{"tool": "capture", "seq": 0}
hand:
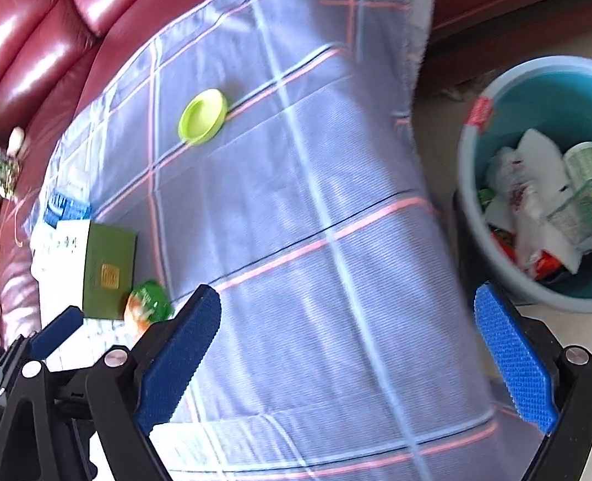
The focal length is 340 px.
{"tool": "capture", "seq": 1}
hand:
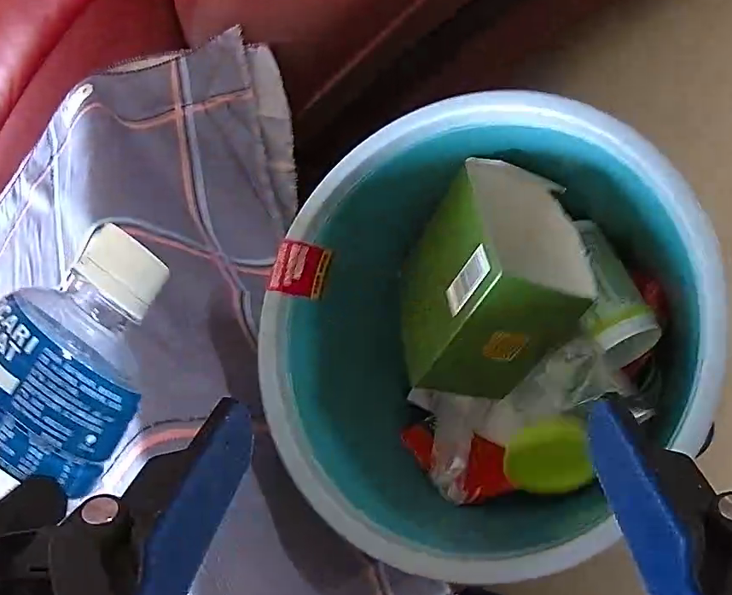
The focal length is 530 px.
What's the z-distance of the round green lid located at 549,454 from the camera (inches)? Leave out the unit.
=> 10.8
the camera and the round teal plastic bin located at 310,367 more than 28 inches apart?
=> No.
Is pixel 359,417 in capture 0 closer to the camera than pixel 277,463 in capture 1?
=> Yes.
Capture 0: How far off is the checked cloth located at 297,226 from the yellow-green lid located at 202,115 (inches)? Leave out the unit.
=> 6.6
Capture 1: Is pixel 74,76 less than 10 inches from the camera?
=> No.
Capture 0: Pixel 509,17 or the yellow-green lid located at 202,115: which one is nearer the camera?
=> yellow-green lid located at 202,115
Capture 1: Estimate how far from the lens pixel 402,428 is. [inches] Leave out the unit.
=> 13.7
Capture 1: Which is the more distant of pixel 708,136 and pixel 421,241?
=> pixel 708,136
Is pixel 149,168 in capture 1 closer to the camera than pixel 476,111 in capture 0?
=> No.
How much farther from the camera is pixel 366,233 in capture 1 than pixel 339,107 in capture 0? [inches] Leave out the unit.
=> 2.8
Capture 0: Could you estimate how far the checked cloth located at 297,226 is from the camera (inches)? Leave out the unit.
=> 9.7
